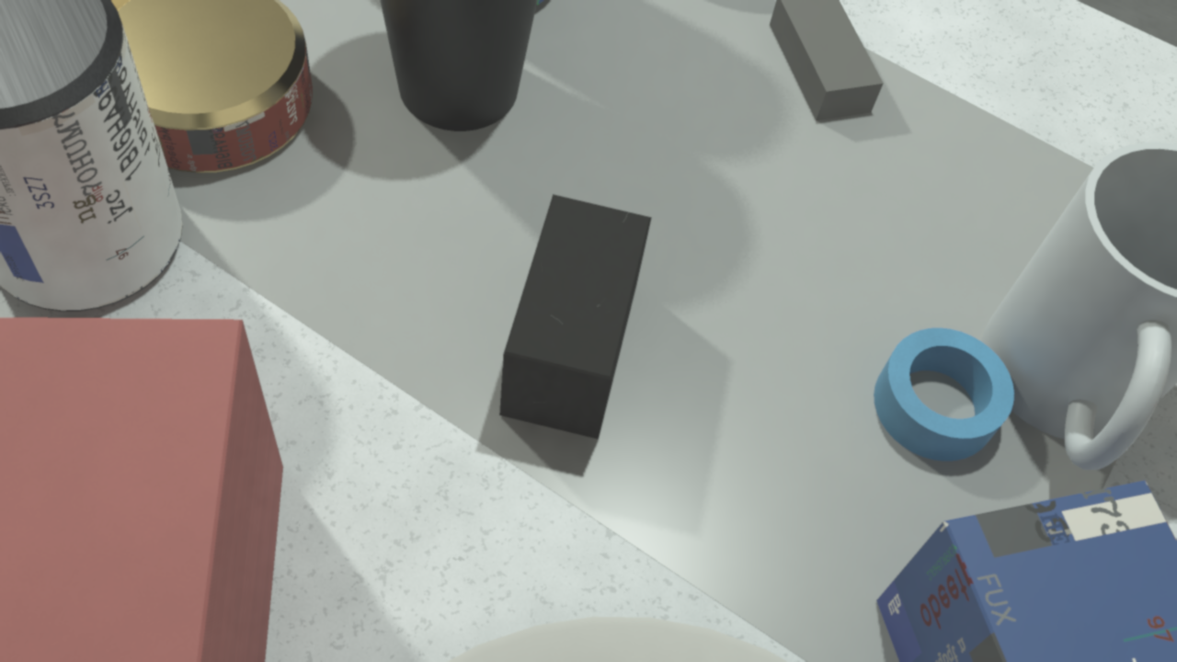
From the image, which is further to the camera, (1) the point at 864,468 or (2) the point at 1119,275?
(1) the point at 864,468

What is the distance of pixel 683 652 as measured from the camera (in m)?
0.392

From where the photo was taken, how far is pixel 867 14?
58.9 cm

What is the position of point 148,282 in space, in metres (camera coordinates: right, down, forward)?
(-0.169, -0.019, 0.462)

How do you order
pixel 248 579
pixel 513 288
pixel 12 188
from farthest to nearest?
1. pixel 513 288
2. pixel 12 188
3. pixel 248 579

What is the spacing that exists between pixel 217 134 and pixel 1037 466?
345mm

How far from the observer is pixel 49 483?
316 millimetres

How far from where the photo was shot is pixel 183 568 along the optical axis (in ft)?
1.008

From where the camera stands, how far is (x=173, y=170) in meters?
0.498

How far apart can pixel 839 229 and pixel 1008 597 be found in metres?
0.202

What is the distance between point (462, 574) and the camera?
0.417 m

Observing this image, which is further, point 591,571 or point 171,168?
point 171,168

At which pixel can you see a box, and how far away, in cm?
(573, 316), 42.3 cm

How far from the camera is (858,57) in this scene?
0.544 meters

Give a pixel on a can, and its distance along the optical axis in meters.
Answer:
[220,78], 0.481 meters

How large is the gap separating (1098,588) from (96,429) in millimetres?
291

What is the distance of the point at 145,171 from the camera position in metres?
0.428

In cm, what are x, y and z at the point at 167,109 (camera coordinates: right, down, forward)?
(-16.4, -8.6, 47.0)

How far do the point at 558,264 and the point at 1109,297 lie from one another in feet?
0.619
